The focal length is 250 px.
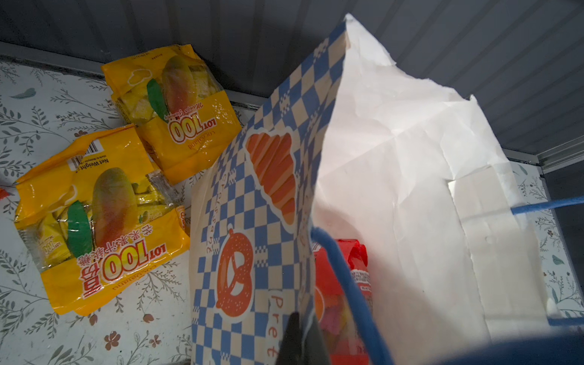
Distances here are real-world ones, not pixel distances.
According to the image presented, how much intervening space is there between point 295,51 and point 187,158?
0.22 m

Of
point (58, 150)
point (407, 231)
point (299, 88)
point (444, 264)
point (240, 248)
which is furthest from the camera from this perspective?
point (58, 150)

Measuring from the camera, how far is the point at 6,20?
374mm

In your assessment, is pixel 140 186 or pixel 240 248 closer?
pixel 240 248

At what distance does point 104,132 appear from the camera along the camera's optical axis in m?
0.31

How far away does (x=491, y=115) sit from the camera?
19.88 inches

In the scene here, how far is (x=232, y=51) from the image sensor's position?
0.40 metres

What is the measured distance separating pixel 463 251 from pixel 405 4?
28.9 cm

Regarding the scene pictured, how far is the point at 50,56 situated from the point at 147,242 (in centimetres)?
34.2

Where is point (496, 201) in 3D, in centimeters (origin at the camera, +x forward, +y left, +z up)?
(21.8, -18.2, -1.6)

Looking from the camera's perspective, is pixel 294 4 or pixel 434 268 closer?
pixel 434 268

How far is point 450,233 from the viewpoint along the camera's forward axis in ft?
0.76

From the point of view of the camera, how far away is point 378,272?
29.7 cm

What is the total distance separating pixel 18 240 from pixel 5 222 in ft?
0.08

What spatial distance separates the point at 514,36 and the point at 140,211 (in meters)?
0.54

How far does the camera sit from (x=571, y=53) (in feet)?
1.21

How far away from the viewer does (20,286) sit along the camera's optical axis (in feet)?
0.98

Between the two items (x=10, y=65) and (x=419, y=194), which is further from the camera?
(x=10, y=65)

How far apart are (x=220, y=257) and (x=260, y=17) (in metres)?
0.32

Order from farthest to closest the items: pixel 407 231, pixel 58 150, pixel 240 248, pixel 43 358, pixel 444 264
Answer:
pixel 58 150, pixel 43 358, pixel 407 231, pixel 444 264, pixel 240 248

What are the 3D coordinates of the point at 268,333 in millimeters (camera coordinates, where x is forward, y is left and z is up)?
(111, 10, -62)

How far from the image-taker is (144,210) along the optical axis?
0.30 meters

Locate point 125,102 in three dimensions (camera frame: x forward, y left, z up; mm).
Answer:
(347, 221, 99)
